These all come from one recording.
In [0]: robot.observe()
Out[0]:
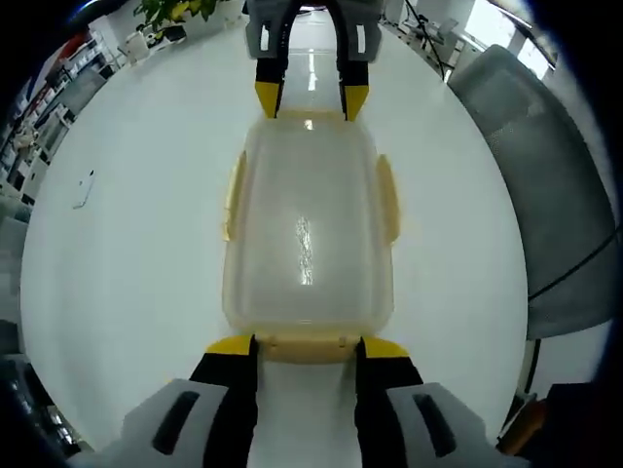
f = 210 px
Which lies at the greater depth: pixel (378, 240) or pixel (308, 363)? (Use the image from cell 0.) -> pixel (378, 240)
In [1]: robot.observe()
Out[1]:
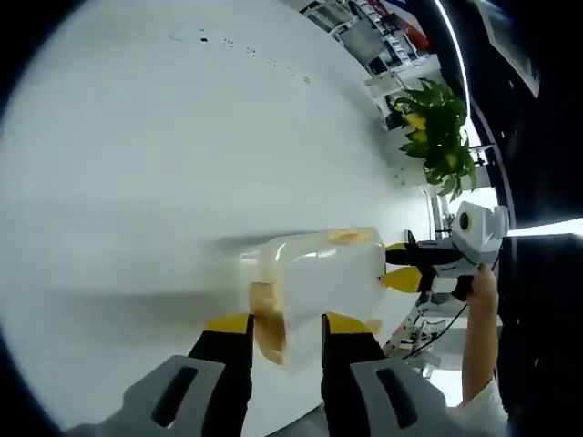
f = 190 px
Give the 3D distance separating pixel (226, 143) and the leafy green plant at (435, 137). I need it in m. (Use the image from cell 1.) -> 0.503
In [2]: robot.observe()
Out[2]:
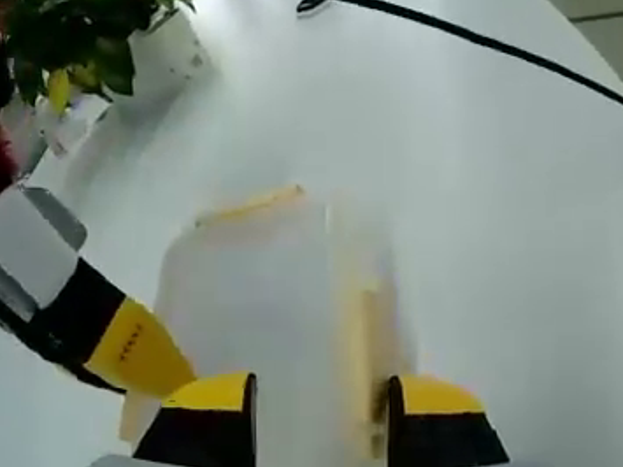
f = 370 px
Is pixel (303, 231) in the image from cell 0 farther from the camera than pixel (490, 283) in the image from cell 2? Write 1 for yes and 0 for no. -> 0
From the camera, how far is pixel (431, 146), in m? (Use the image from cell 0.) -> 0.174
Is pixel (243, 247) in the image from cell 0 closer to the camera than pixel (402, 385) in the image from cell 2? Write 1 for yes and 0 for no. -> 0
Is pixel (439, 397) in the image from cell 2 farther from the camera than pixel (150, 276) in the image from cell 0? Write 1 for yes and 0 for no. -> 0
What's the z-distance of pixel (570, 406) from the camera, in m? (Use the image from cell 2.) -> 0.126
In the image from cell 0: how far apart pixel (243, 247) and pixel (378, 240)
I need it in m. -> 0.093
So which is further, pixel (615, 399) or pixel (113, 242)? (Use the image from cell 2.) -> pixel (113, 242)
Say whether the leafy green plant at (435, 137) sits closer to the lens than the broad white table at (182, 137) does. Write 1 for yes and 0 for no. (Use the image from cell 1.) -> 0
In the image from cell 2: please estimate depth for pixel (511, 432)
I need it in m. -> 0.134
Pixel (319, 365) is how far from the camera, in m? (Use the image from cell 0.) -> 0.117
